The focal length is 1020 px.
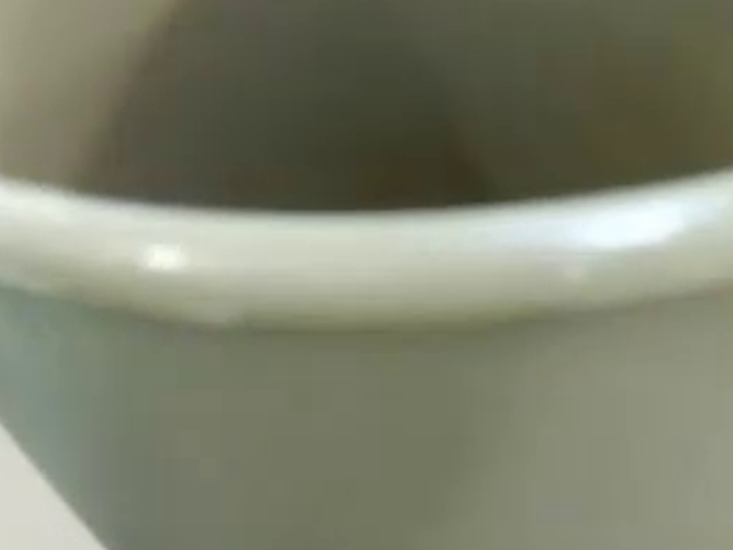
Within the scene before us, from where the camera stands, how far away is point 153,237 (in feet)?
0.142

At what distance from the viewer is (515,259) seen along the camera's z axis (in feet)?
0.134

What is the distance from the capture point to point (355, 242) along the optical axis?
0.042 meters

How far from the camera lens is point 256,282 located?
0.138 feet

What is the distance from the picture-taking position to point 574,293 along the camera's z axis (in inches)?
1.60

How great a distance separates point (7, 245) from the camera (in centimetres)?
4.4

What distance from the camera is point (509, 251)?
0.134 ft
